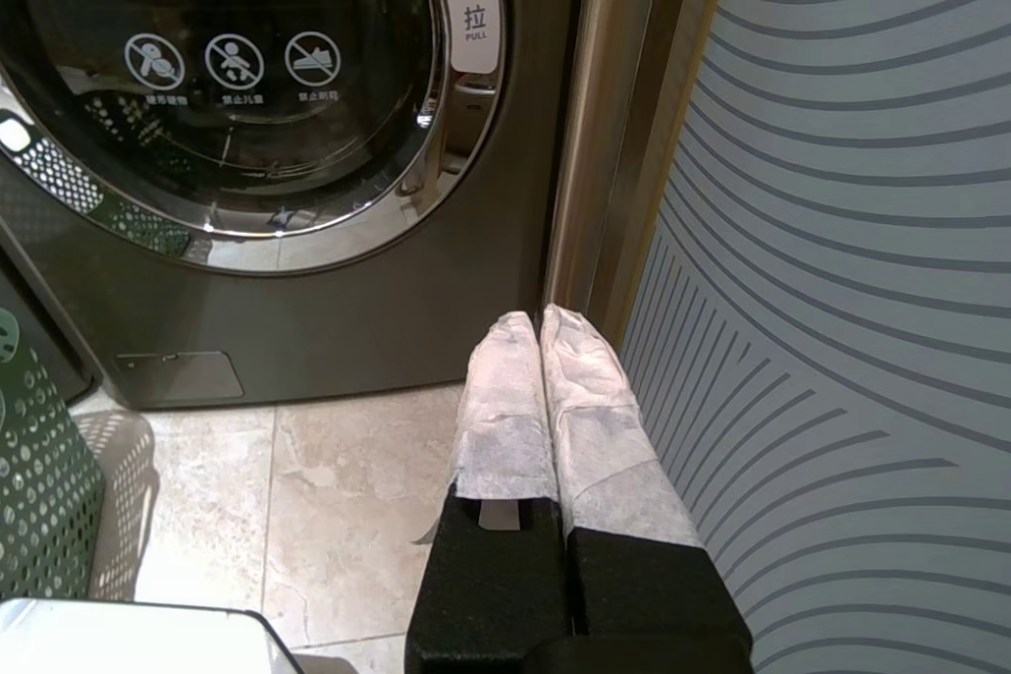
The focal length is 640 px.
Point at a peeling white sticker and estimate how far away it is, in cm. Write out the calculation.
Location: (471, 37)
Endpoints: (452, 36), (500, 36)
Apparent size = 500 - 452 = 48 px
Real size ~ 4.8 cm
Distance from the camera = focal length * real size / apparent size = 640 * 4.8 / 48 = 64.0 cm
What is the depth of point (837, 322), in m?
0.22
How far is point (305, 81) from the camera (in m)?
0.65
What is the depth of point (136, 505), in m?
0.92
